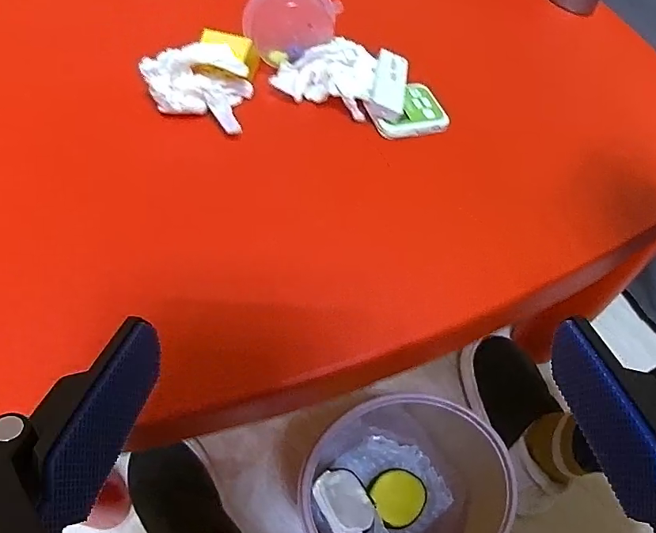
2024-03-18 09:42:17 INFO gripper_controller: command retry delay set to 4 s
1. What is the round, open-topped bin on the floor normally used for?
It is normally used for holding rubbish or other discarded items.
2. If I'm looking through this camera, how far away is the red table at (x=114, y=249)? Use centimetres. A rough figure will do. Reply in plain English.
The depth is 22 centimetres.
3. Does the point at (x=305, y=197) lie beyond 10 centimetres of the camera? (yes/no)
yes
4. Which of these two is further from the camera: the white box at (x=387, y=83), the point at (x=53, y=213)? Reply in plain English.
The white box at (x=387, y=83), by depth.
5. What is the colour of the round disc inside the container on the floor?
The round disc is yellow with a dark edge.
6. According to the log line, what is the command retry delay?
4 s
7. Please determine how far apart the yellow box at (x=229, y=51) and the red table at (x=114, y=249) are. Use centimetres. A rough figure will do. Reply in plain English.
It's about 13 centimetres.
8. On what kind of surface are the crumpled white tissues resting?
They are resting on the top of a table.
